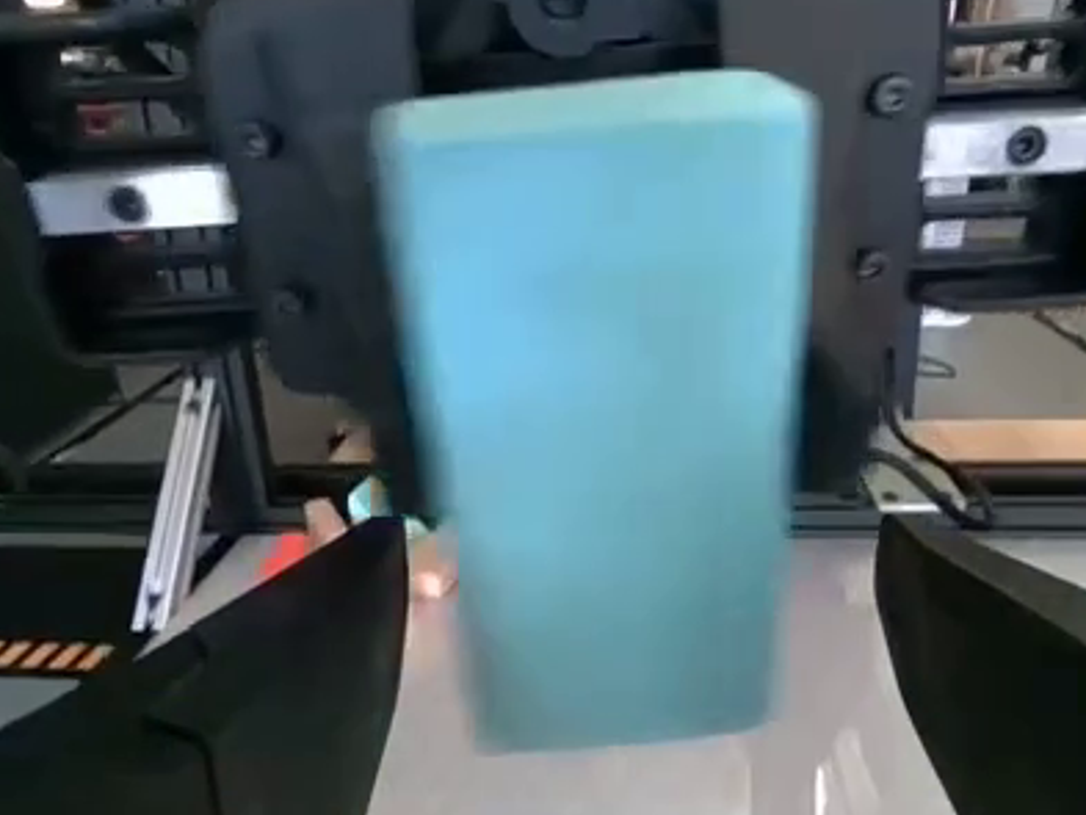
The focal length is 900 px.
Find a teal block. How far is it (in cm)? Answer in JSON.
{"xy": [592, 203], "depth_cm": 6.3}
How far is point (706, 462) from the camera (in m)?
0.075
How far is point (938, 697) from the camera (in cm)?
9.1
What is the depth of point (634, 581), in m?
0.080
